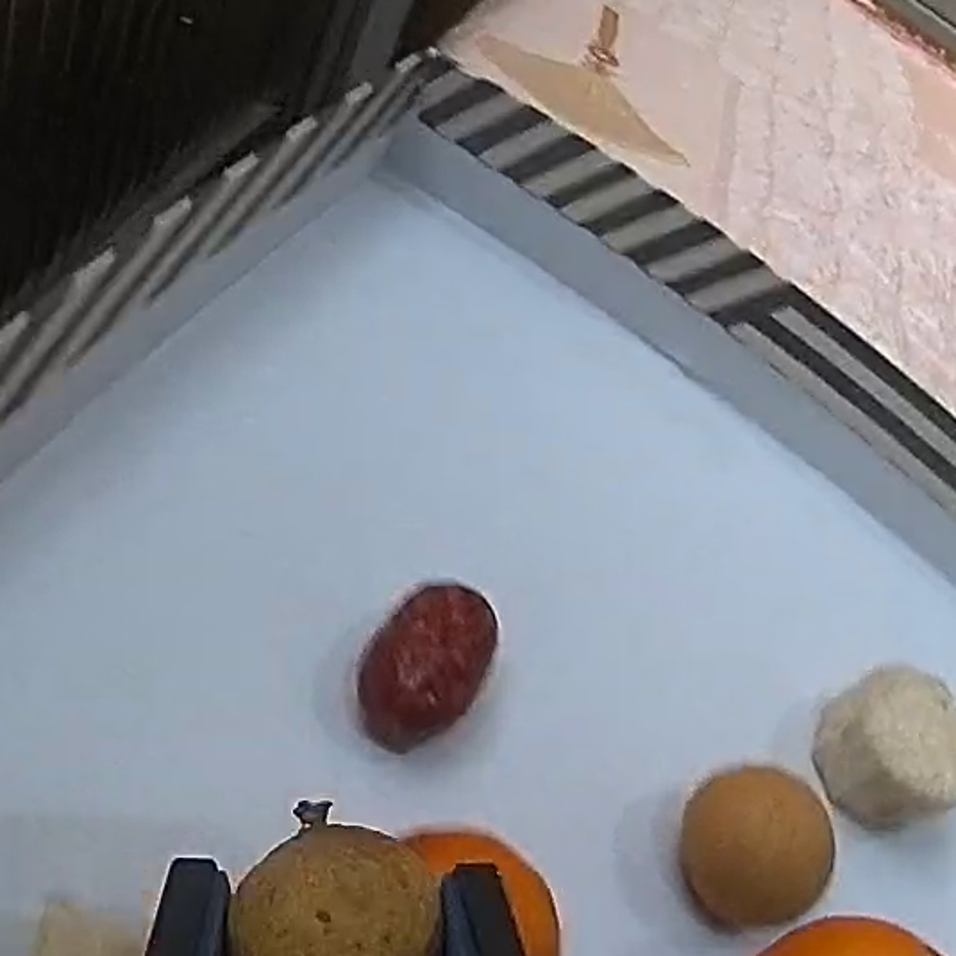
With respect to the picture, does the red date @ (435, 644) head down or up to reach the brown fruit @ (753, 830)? down
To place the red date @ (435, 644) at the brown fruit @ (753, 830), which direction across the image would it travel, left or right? right
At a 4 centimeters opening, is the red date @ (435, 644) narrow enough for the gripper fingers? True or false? True.
